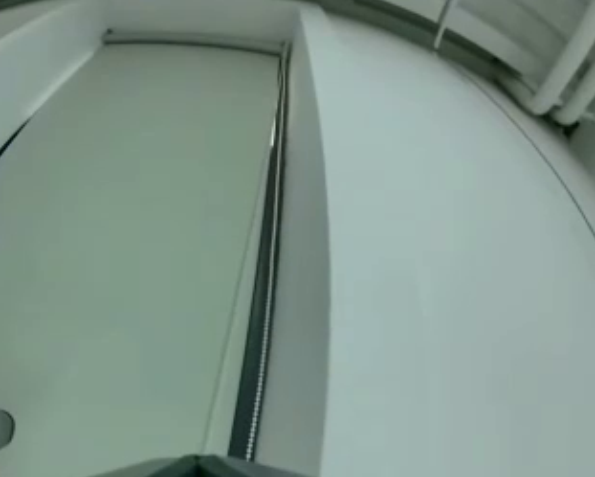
How far would I have to move to get from the point at x=71, y=357 to the point at x=192, y=135 in a straight line?
(A) 1204 millimetres
(B) 137 millimetres
(C) 282 millimetres
(D) 583 millimetres
Answer: (D)
Estimate the camera's range to the point at x=71, y=357.
(A) 579 millimetres
(B) 323 millimetres
(C) 180 millimetres
(D) 101 millimetres
Answer: (B)
What's the distance from my viewpoint to the point at x=240, y=186?
(A) 358 millimetres
(B) 1091 millimetres
(C) 625 millimetres
(D) 1905 millimetres
Answer: (C)
Can you tell how far the point at x=263, y=133 is from the camera?
(A) 396 millimetres
(B) 765 millimetres
Answer: (B)
i need the depth for the point at x=88, y=364
(A) 669 millimetres
(B) 327 millimetres
Answer: (B)
